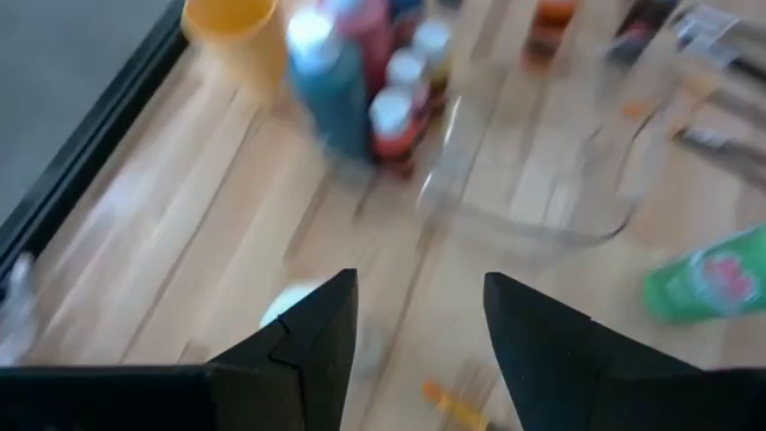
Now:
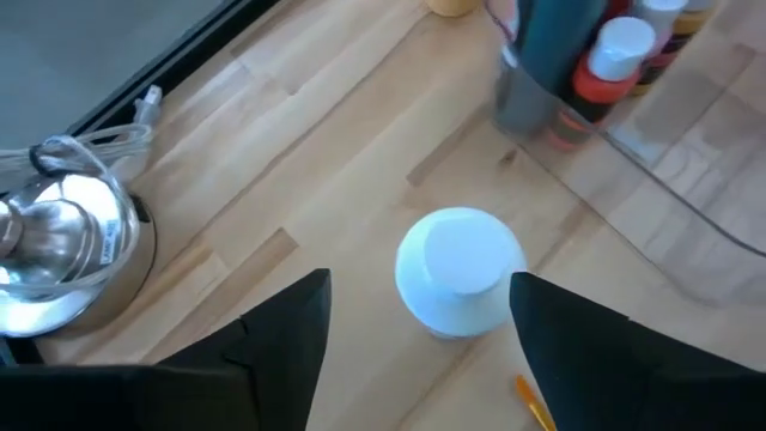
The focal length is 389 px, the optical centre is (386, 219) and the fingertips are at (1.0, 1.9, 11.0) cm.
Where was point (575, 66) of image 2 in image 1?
[371, 134]
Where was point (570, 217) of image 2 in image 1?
[421, 239]
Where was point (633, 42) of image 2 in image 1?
[397, 109]
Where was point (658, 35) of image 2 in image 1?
[414, 95]
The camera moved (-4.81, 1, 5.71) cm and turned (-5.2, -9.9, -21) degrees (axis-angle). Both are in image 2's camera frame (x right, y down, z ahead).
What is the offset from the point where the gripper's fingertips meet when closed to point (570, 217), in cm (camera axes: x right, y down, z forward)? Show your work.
In image 1: (421, 239)
Lens distortion: small
With the camera's turn undone = (421, 239) rotated by (5.2, 9.9, 21) degrees = (485, 228)
Parallax in x = 485 − 570 = -85 px
Pixels from centre = 485 − 386 = 99 px
Depth = (focal length × move right − pixels from centre × move ahead) / parallax = (389 × (-4.81) − 99 × 5.71) / (-85) = (-1871.09 − 565.29) / (-85) = -2436.38 / (-85) = 28.7 cm
Right of the camera = (x − centre x) × depth / focal length = (570 − 386) × 28.7 / 389 = 13.6 cm
Down from the camera = (y − centre y) × depth / focal length = (217 − 219) × 28.7 / 389 = -0.1 cm
Offset = (right, down, depth) − fingertips = (13.6, -0.1, 28.7) − (1.0, 1.9, 11.0) = (12.6, -2.0, 17.7) cm
If I closed now, would that point be between the fingertips? no
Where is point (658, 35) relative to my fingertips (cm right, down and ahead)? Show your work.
In image 1: (414, 95)
Lens distortion: small
With the camera's turn undone = (414, 95) rotated by (5.2, 9.9, 21) degrees = (537, 82)
Parallax in x = 537 − 658 = -121 px
Pixels from centre = 537 − 386 = 151 px
Depth = (focal length × move right − pixels from centre × move ahead) / parallax = (389 × (-4.81) − 151 × 5.71) / (-121) = (-1871.09 − 862.21) / (-121) = -2733.3 / (-121) = 22.6 cm
Right of the camera ≈ 16.1 cm
Down from the camera ≈ -10.8 cm
Offset = (right, down, depth) − fingertips = (16.1, -10.8, 22.6) − (1.0, 1.9, 11.0) = (15.1, -12.7, 11.6) cm
If I closed now, would that point be between the fingertips? no
